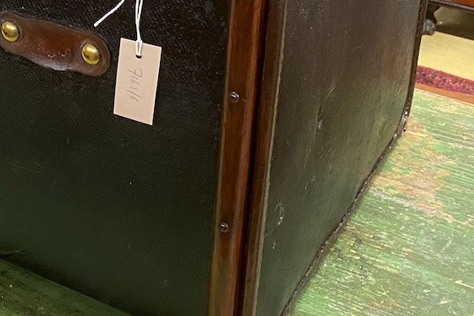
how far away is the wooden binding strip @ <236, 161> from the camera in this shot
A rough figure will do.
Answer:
Roughly 5 feet.
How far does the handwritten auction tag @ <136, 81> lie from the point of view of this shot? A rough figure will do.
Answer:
Roughly 5 feet.
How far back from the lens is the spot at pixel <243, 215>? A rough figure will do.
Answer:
Roughly 5 feet.
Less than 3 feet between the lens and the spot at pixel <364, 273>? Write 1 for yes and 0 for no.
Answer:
0
